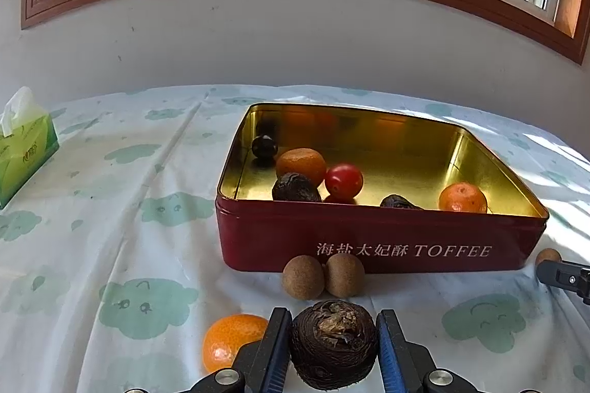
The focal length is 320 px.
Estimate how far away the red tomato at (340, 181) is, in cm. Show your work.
True size: about 3.0 cm
Endpoints: (325, 181), (363, 181)
Size in the image = 363 - 325 = 38 px
Distance from the camera = focal length * true size / size in the image = 320 * 3.0 / 38 = 25.3 cm
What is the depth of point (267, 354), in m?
0.091
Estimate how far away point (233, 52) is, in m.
0.563
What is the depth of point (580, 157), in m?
0.541
